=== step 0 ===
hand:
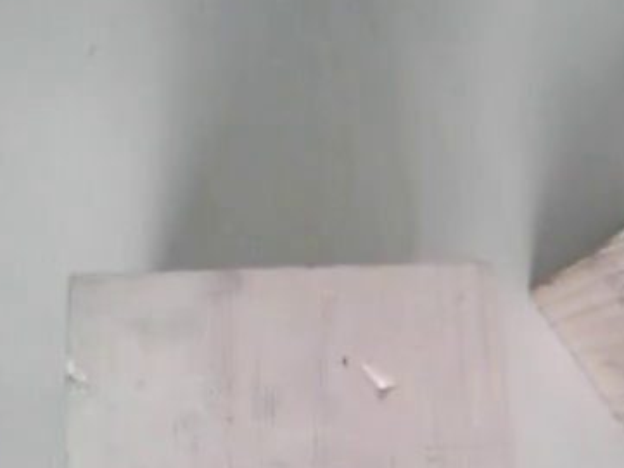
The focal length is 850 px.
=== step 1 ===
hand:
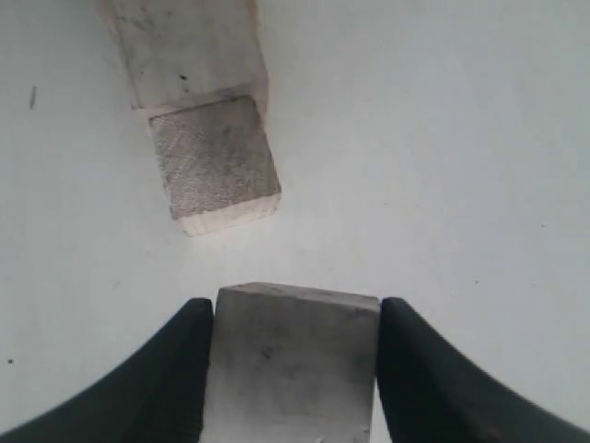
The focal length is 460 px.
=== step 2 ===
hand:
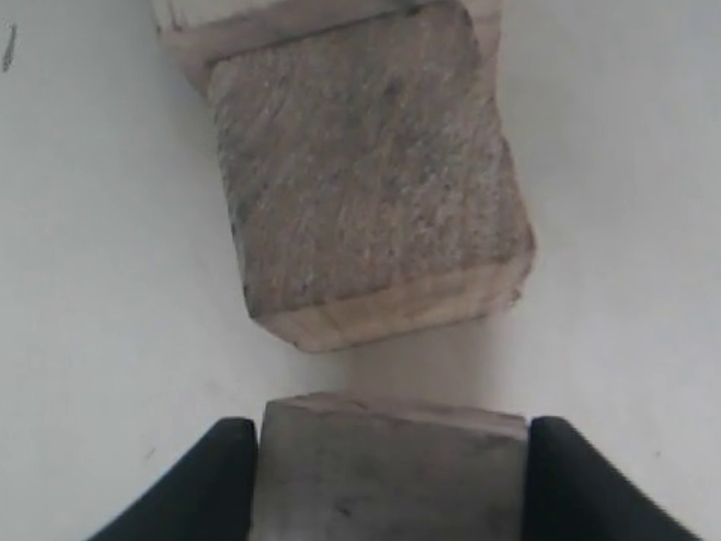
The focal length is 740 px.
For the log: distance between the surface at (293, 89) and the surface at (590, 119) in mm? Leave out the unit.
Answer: 81
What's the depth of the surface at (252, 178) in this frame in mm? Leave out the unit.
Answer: 128
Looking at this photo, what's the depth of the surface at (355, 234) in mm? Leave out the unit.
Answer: 123
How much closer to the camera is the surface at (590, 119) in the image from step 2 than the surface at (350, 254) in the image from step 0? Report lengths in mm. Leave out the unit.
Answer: 66
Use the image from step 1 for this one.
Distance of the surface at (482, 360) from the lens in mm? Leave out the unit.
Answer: 246
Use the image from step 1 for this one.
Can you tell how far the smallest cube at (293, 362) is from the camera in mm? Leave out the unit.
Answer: 106
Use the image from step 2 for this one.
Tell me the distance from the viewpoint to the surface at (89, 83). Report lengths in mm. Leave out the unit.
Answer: 200
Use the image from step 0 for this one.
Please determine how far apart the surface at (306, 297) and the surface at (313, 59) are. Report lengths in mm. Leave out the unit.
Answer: 116
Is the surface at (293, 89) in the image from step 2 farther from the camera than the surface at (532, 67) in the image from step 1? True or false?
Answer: false
